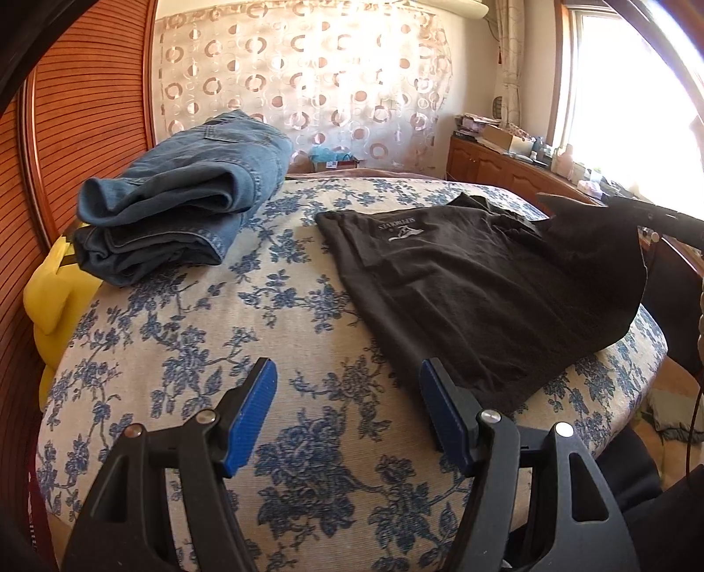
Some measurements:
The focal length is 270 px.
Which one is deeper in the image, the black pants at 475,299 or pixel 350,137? pixel 350,137
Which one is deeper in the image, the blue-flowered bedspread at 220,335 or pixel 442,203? pixel 442,203
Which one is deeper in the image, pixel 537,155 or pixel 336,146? pixel 336,146
